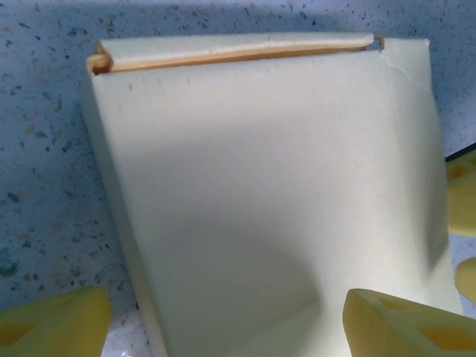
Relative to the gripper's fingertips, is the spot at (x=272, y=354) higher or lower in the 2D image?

The spot at (x=272, y=354) is lower in the 2D image.

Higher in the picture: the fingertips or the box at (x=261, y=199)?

The box at (x=261, y=199) is higher in the picture.

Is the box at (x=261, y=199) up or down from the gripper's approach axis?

Move the gripper up.

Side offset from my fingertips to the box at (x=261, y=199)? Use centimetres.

Probably 1.0 cm right.

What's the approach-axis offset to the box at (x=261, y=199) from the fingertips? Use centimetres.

Looks like 1.1 cm.

